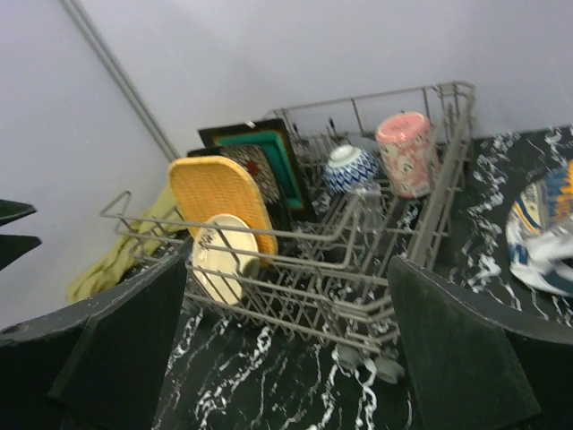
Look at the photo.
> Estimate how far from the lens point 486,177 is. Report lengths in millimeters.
629
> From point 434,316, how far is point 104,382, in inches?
3.6
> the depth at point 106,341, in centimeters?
8.4
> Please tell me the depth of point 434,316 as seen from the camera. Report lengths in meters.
0.103
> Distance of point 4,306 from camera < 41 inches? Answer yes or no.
yes
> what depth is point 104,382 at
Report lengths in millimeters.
84
